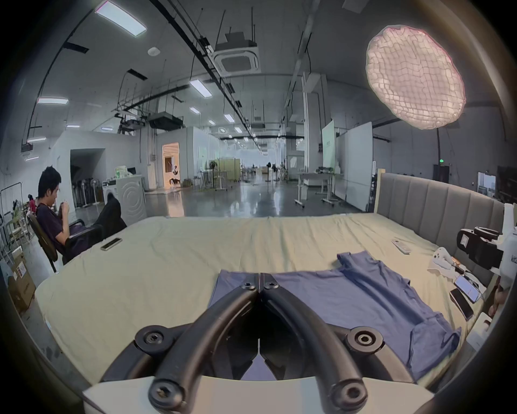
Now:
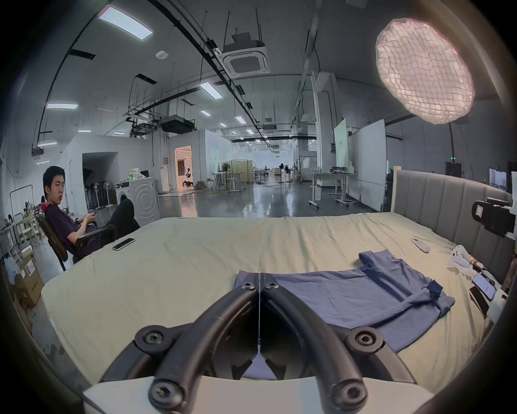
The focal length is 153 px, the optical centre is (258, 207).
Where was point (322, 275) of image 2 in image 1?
[300, 275]
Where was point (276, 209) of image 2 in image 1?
[263, 207]
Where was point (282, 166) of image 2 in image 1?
[269, 164]
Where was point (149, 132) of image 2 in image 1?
[137, 128]
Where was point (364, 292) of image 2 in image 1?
[340, 291]
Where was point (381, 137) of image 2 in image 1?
[368, 139]
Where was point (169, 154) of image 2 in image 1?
[156, 151]
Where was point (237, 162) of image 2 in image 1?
[224, 160]
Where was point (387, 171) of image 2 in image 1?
[373, 171]
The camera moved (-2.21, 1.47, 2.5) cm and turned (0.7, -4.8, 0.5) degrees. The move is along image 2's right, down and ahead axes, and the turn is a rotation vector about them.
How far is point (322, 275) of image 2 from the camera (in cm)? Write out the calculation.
Same point in image 1: (300, 275)
Lens distortion: too large to triangulate
Estimated depth ≈ 43.1 cm
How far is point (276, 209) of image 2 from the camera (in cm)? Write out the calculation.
Same point in image 1: (263, 207)
Lens distortion: small
Without the rotation = (263, 207) rotated by (-0.7, 4.8, -0.5) degrees = (276, 209)
Parallax in x = 276 - 276 = 0 px, too small to triangulate
Estimated depth ≈ 322.8 cm
